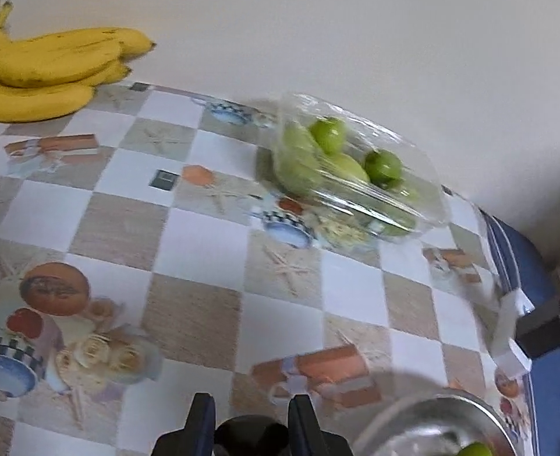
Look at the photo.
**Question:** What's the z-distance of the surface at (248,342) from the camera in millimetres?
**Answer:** 233

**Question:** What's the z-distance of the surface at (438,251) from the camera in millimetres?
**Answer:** 389

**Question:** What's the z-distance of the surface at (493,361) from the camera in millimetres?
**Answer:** 323

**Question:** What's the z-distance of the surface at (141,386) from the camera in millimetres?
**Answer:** 188

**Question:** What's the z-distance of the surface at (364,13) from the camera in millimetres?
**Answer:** 340

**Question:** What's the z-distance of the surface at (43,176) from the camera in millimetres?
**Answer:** 256

